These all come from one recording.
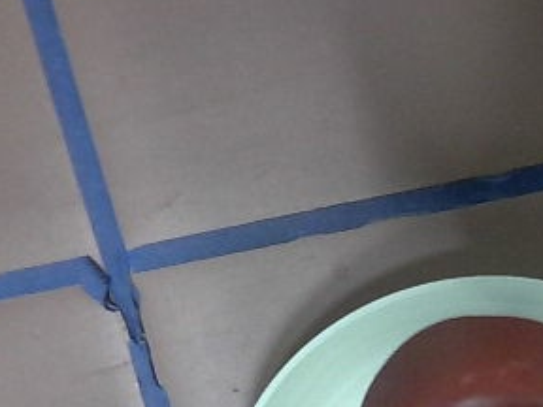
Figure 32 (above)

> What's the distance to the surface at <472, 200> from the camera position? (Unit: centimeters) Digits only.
32.1
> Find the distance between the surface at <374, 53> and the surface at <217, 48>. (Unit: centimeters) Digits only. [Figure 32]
5.6
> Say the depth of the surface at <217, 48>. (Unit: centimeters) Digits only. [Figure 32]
32.4
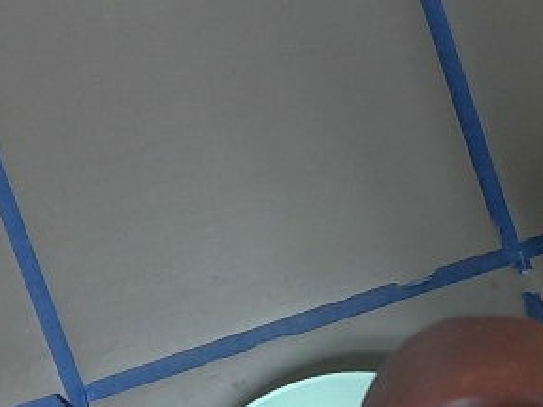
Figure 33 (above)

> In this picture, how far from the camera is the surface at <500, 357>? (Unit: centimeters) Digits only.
15.4
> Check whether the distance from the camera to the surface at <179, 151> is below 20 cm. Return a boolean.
false
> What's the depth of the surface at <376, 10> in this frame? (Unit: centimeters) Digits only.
45.1
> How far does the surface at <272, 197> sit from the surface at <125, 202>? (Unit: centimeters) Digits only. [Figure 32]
5.5
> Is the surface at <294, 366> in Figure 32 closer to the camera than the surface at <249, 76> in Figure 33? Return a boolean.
true
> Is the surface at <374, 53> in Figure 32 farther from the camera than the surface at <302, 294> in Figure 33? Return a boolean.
false
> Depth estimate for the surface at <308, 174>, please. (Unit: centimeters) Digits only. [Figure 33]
45.5
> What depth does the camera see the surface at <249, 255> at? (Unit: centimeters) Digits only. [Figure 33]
45.9
